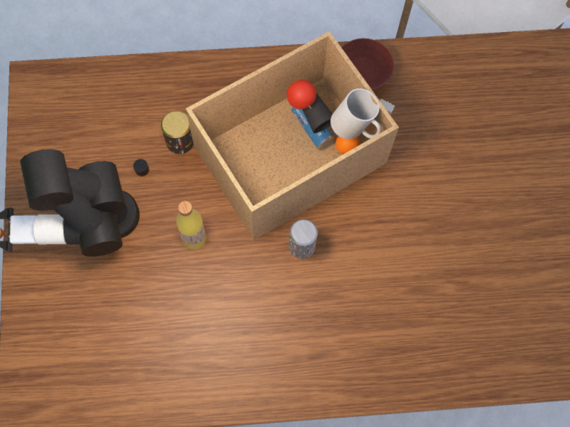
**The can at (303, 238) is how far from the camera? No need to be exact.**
6 ft

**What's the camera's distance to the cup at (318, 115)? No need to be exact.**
7 ft

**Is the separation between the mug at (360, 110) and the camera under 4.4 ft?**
no

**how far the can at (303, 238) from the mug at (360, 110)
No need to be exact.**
1 ft

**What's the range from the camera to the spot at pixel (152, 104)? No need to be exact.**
7 ft

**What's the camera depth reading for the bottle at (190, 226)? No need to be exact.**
6 ft

